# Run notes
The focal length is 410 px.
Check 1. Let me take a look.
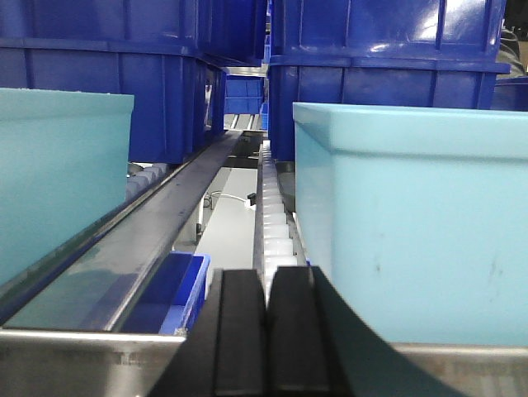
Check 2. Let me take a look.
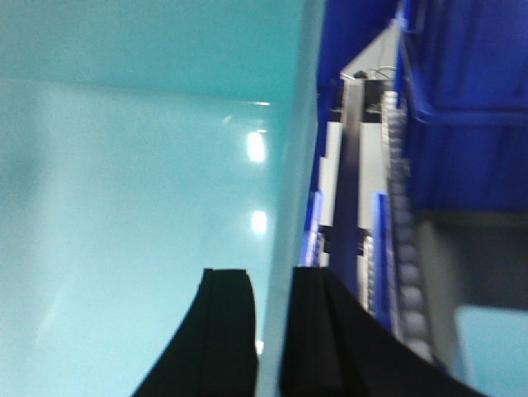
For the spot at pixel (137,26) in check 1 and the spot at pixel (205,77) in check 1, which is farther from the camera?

Looks like the spot at pixel (205,77) in check 1.

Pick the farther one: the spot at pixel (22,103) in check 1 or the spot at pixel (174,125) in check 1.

The spot at pixel (174,125) in check 1, by depth.

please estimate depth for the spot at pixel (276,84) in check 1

Somewhere near 63.6cm.

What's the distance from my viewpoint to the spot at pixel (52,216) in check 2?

I'd say 23.6cm.

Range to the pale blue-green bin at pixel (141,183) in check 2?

22.5cm or so.

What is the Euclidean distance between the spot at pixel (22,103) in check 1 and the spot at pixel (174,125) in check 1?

Roughly 35.8cm in a straight line.

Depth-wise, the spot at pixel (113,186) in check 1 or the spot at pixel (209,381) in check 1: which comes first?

the spot at pixel (209,381) in check 1

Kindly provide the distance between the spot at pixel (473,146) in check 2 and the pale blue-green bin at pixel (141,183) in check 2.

They're about 46.9cm apart.

